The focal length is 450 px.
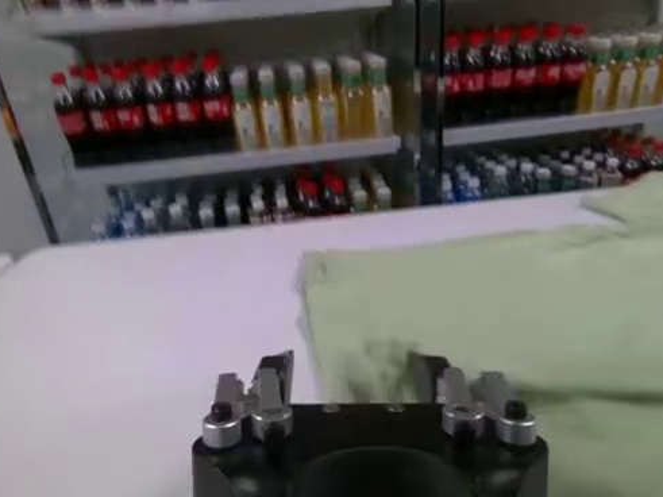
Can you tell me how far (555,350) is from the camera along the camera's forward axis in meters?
0.298

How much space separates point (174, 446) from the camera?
248 mm

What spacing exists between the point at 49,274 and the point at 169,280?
0.137 m

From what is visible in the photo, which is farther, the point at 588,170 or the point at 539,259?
the point at 588,170

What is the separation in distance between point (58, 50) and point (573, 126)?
4.946ft

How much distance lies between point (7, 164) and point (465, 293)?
1927 millimetres

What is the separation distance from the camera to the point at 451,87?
1.185 metres

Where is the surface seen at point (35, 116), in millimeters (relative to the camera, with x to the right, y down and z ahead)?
(-720, -319, 1072)

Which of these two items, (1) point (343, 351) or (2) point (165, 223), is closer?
(1) point (343, 351)

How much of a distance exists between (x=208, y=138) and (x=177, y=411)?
1005mm

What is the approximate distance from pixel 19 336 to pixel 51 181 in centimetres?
90.7

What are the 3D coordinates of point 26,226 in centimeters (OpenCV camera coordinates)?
(-125.0, -9.1, 179.7)

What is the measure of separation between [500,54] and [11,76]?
3.963ft

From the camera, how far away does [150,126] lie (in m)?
1.126

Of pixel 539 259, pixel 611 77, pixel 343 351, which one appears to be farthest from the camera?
pixel 611 77

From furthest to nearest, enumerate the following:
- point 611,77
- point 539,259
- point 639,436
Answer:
point 611,77, point 539,259, point 639,436

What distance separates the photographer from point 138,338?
0.342 meters

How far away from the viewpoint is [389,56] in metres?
1.175

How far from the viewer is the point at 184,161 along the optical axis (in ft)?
3.717

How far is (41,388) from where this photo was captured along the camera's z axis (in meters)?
0.297

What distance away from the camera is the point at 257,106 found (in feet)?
3.782

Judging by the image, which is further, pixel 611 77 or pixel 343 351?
pixel 611 77

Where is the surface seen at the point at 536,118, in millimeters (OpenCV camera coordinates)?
(564, -357, 1230)
